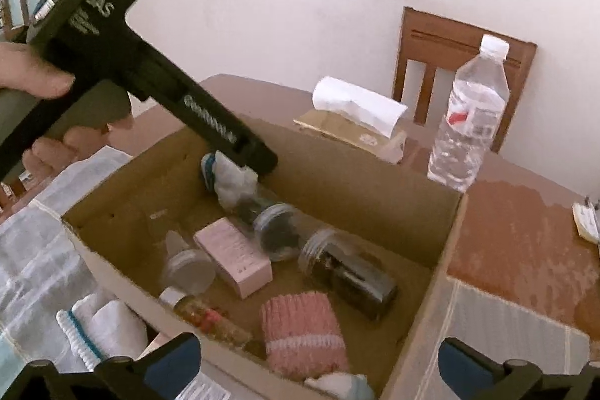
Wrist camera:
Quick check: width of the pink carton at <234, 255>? Approximately 4.2 cm.
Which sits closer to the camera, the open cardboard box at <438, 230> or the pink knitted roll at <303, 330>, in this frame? The pink knitted roll.
